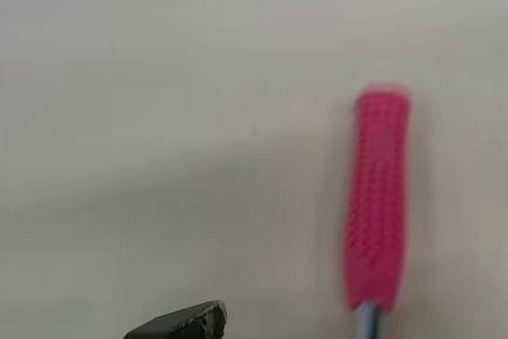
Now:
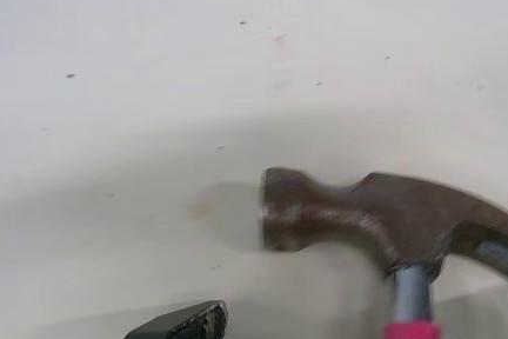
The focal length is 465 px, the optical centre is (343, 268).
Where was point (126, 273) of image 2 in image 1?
[315, 269]
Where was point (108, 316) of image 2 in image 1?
[309, 297]
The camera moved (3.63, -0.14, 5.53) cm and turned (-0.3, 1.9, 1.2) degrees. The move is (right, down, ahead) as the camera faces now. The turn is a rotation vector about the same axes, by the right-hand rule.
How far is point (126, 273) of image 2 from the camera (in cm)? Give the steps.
Same point in image 1: (315, 269)
Lens distortion: small
With the camera's turn undone = (315, 269) rotated by (0.3, -1.9, -1.2) degrees = (299, 267)
Shift in x = 299 - 126 = 173 px
Pixels from centre = 299 - 343 = -44 px
Depth = (focal length × move right - pixels from centre × move ahead) / shift = (465 × 3.63 - (-44) × 5.53) / 173 = (1687.95 - (-243.32)) / 173 = 1931.27 / 173 = 11.2 cm
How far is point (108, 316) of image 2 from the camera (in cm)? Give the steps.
Same point in image 1: (309, 297)
Lens distortion: small
With the camera's turn undone = (309, 297) rotated by (0.3, -1.9, -1.2) degrees = (294, 296)
Shift in x = 294 - 108 = 186 px
Pixels from centre = 294 - 343 = -49 px
Depth = (focal length × move right - pixels from centre × move ahead) / shift = (465 × 3.63 - (-49) × 5.53) / 186 = (1687.95 - (-270.97)) / 186 = 1958.92 / 186 = 10.5 cm
